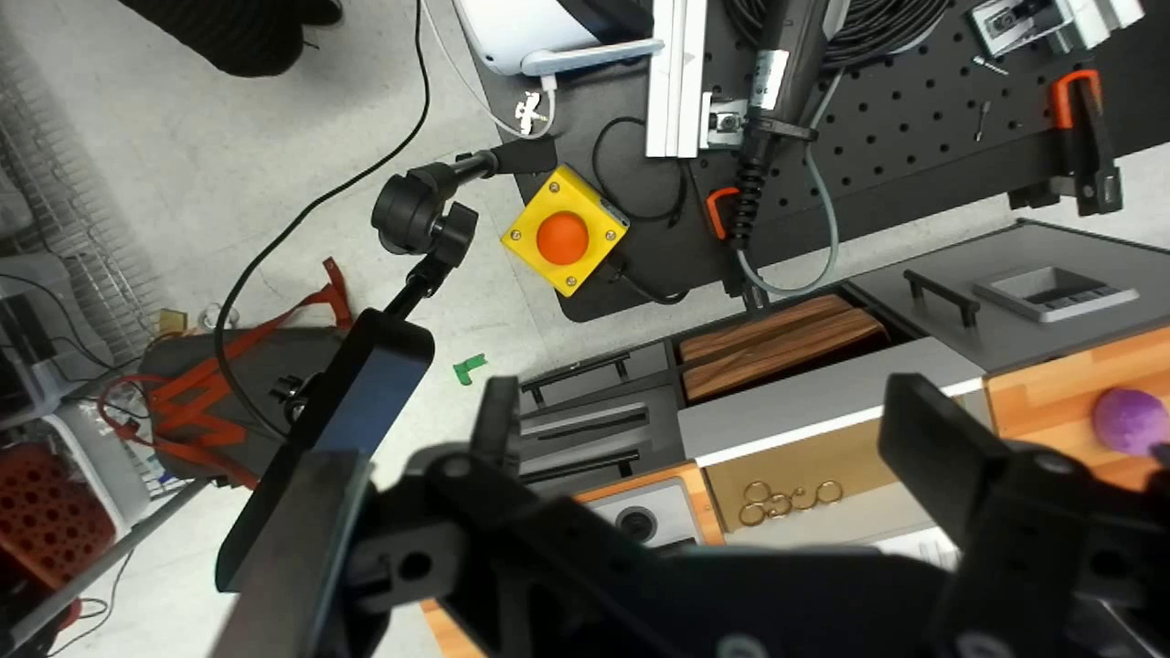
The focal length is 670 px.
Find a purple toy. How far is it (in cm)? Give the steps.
Location: (1131, 420)
Endpoints: (1130, 387), (1130, 455)
Apparent span = 455 - 387 = 68 px
True span ~ 7.2 cm
Depth = focal length * true span / apparent span = 670 * 7.2 / 68 = 70.9 cm
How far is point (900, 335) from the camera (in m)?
1.010
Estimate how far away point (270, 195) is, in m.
1.376
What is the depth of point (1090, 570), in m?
0.108
